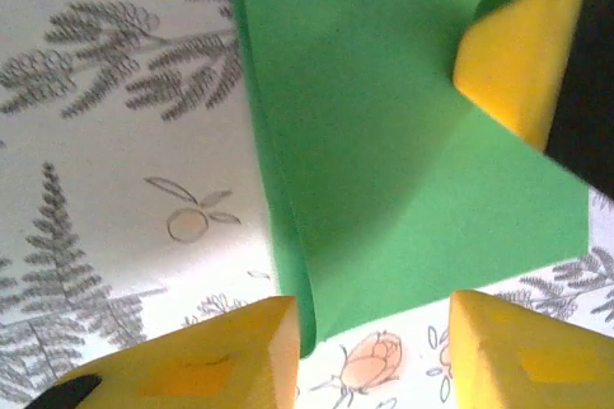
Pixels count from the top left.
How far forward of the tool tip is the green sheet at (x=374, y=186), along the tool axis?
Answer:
38 millimetres
